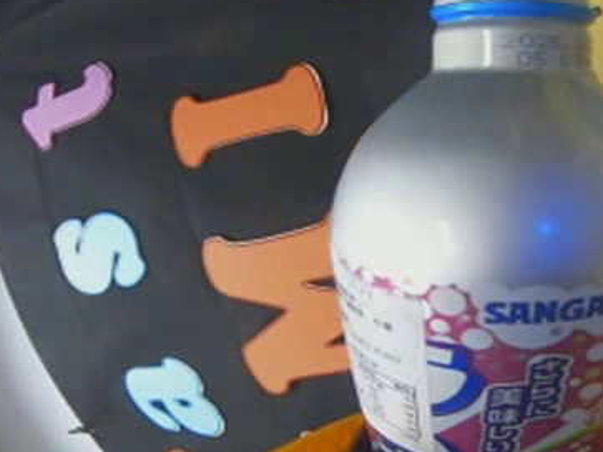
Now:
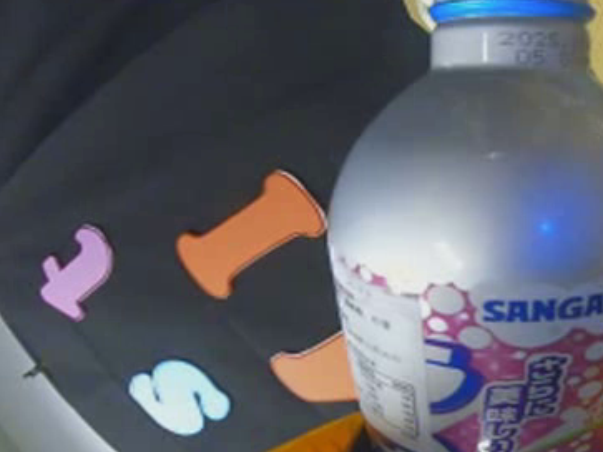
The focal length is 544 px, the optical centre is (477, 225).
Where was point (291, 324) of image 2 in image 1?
[241, 212]
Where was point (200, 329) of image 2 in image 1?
[153, 192]
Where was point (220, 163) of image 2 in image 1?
[253, 42]
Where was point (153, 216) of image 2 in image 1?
[166, 72]
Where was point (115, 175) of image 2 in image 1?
[151, 26]
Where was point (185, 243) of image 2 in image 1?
[182, 105]
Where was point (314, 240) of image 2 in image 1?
[305, 141]
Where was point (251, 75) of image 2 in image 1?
out of view
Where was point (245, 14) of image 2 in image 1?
out of view
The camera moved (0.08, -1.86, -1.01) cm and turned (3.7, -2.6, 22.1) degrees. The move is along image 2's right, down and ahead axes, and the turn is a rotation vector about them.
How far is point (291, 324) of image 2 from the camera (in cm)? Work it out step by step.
Match in image 1: (241, 212)
Lens distortion: too large to triangulate
Estimated depth ≈ 76.5 cm
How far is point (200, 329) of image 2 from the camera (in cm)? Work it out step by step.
Match in image 1: (153, 192)
Lens distortion: too large to triangulate
Estimated depth ≈ 76.2 cm
